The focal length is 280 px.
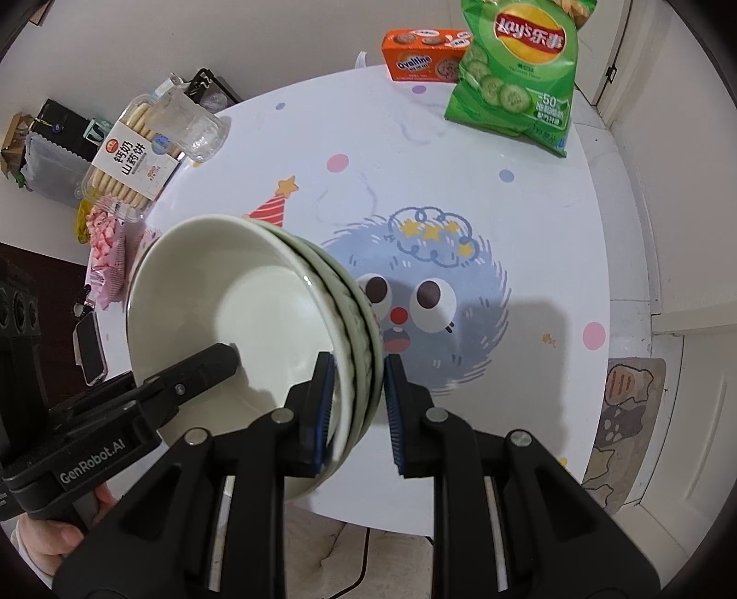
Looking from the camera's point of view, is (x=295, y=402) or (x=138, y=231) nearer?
(x=295, y=402)

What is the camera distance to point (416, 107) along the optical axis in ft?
0.863

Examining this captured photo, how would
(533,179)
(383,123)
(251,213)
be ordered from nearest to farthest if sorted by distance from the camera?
1. (533,179)
2. (383,123)
3. (251,213)

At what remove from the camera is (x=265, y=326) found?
0.443ft

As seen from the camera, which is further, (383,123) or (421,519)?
(383,123)

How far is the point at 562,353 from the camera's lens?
18.7cm

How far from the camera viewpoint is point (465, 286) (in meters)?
0.223

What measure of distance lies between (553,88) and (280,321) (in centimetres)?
27.8

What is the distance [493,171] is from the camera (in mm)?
228

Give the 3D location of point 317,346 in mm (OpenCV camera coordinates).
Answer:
(-18, 27, 129)

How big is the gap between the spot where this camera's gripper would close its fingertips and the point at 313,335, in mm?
26

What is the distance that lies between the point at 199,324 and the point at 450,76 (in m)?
0.344

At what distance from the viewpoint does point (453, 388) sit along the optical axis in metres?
0.213

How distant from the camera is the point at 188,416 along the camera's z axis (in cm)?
11.5

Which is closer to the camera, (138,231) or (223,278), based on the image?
(223,278)

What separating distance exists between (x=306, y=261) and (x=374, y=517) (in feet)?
0.868

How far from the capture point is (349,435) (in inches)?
3.27

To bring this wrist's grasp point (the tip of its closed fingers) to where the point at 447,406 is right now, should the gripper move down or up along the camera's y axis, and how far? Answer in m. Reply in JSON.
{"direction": "down", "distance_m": 0.060}

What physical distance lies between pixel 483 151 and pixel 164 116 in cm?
39.0

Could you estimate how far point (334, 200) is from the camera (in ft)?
0.898

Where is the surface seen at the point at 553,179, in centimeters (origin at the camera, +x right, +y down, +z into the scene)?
(18.9, -10.5, 20.7)

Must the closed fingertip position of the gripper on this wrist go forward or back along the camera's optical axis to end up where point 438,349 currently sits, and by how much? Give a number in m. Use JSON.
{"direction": "forward", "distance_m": 0.093}

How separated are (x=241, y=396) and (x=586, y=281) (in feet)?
0.913

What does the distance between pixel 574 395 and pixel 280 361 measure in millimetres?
236

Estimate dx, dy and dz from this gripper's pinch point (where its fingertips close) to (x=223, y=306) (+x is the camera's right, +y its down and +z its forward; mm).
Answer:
(-71, -28, 8)

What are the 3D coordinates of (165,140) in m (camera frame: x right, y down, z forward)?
(-0.318, -0.247, 0.341)

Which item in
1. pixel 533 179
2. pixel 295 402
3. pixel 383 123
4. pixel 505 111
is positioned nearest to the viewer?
pixel 295 402
